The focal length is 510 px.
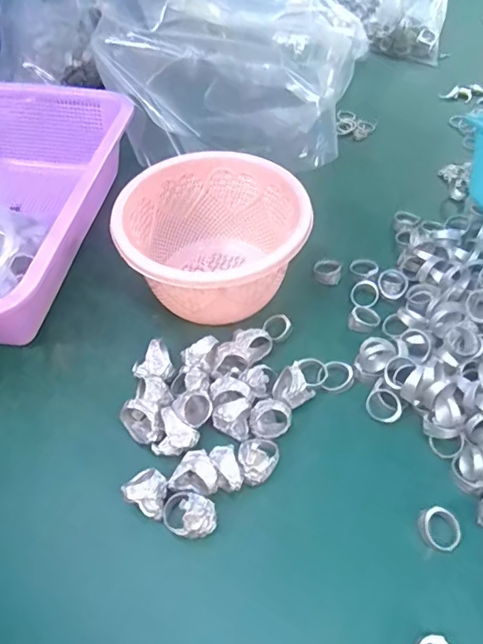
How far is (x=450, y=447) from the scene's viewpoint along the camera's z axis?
353 mm

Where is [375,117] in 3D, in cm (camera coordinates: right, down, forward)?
(16.3, -24.9, 62.7)

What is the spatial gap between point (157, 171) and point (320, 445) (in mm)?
258

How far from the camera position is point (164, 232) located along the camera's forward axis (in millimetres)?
469

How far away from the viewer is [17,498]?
0.351 meters

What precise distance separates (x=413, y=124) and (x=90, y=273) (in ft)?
1.378

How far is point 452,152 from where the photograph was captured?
1.887 ft

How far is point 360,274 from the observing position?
0.462 metres

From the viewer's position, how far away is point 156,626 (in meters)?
0.304

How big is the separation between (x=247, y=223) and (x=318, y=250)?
7.2cm

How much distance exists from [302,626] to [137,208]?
31.8 cm

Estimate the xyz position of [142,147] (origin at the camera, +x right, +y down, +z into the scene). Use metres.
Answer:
(-0.104, -0.183, 0.540)

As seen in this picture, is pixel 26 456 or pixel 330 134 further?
pixel 330 134

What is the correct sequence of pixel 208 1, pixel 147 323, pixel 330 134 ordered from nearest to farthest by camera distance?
pixel 147 323, pixel 330 134, pixel 208 1

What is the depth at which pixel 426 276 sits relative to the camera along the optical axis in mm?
440

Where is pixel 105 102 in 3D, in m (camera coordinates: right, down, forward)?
(-0.139, -0.224, 0.524)

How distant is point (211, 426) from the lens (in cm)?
36.5

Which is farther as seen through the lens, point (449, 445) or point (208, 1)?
point (208, 1)

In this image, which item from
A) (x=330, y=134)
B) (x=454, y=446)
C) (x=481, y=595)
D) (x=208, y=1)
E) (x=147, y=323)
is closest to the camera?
(x=481, y=595)

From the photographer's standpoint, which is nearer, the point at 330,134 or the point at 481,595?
the point at 481,595

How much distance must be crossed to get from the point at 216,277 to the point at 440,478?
205mm

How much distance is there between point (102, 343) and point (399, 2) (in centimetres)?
65.1

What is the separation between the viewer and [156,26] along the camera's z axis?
579 millimetres
